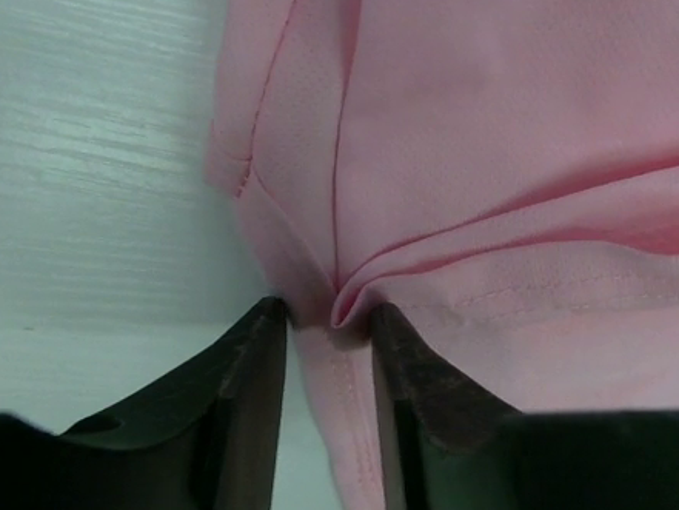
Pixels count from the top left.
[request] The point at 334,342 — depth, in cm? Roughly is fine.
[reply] Approximately 16 cm.
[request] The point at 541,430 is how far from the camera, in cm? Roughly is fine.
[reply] Approximately 3 cm.
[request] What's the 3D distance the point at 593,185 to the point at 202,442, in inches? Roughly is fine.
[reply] Approximately 4 in.
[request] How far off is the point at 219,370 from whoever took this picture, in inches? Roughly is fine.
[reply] Approximately 4 in.
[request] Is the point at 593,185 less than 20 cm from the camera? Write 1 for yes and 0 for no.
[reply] 1
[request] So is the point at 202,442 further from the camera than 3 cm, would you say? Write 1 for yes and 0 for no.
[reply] 1
